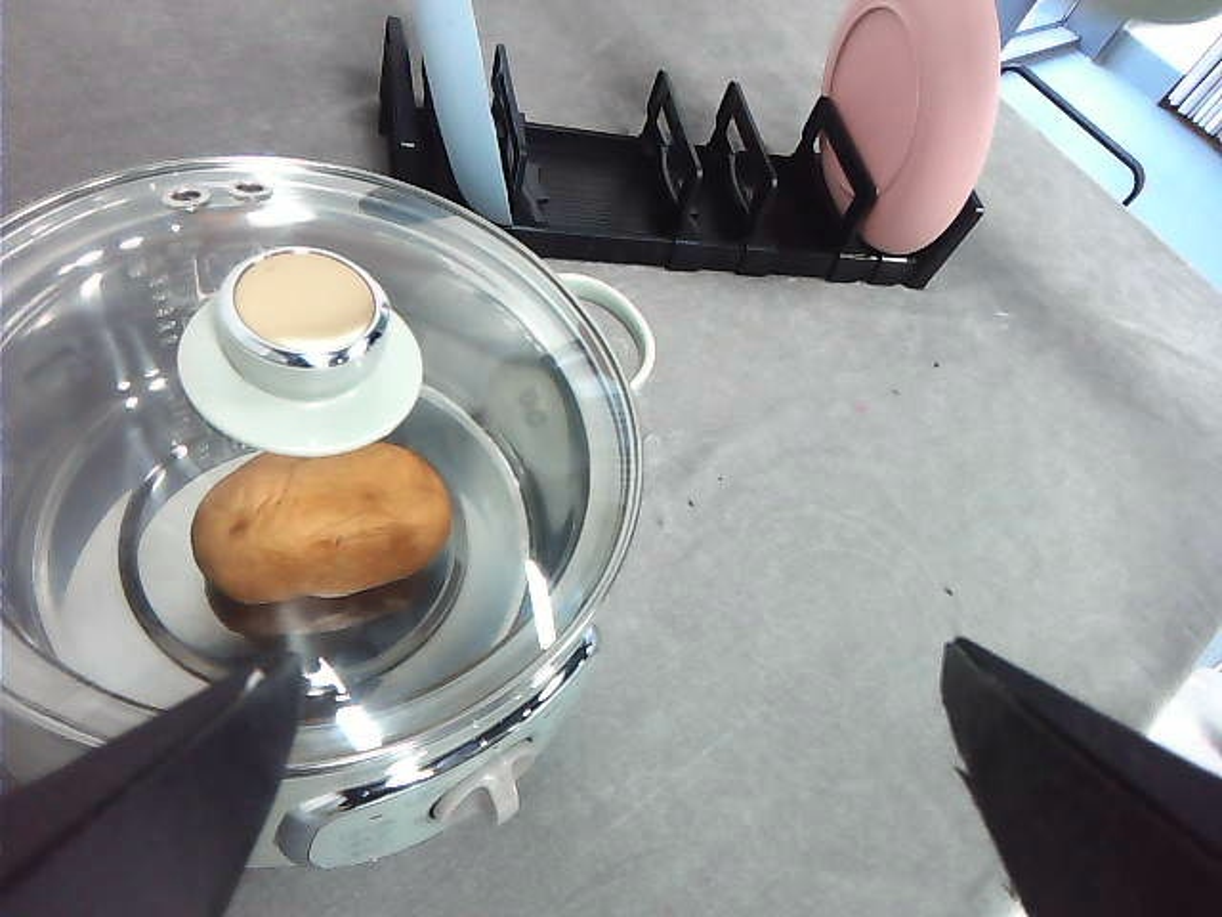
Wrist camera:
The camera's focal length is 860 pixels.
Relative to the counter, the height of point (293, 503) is 10.2 cm.
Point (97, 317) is 11.4 cm above the counter.
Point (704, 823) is 0.0 cm above the counter.
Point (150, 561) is 3.9 cm above the counter.
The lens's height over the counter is 39.7 cm.
